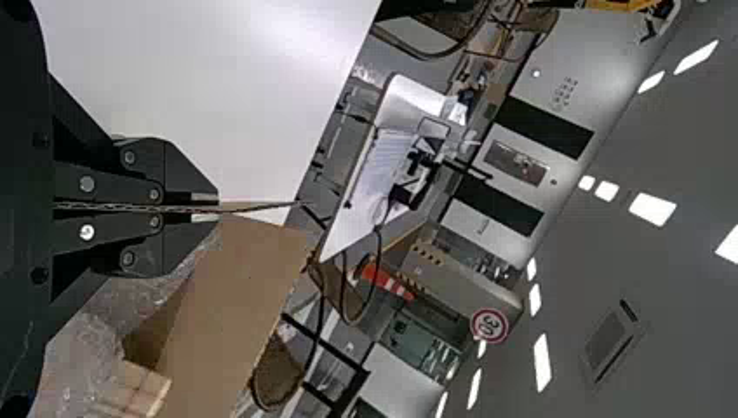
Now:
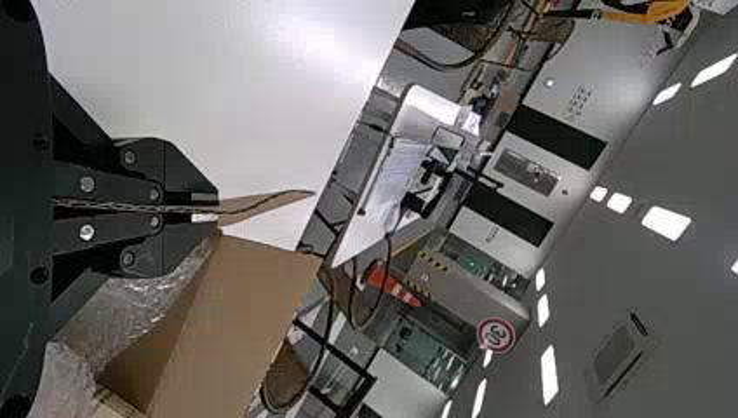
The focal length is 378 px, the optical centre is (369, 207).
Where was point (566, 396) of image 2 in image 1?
[559, 382]
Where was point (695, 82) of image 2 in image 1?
[678, 70]
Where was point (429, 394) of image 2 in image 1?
[425, 386]
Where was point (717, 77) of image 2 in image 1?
[700, 64]
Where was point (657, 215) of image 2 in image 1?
[643, 201]
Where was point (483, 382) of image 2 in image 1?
[477, 372]
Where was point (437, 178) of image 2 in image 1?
[424, 169]
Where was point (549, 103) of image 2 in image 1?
[536, 94]
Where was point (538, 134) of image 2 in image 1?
[526, 125]
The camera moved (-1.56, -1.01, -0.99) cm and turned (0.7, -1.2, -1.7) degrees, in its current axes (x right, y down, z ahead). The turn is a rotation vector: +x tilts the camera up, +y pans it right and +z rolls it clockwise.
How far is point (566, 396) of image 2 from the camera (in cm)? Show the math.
In image 1: (559, 382)
Lens distortion: small
Without the rotation = (559, 382) rotated by (-0.7, 1.2, 1.7) degrees = (565, 395)
Parallax in x = 565 - 566 = -1 px, too small to triangulate
Depth ≈ 409.6 cm
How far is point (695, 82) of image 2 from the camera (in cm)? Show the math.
In image 1: (678, 70)
Lens distortion: small
Without the rotation = (678, 70) rotated by (-0.7, 1.2, 1.7) degrees = (694, 82)
Parallax in x = 694 - 695 = -1 px, too small to triangulate
Depth ≈ 631.5 cm
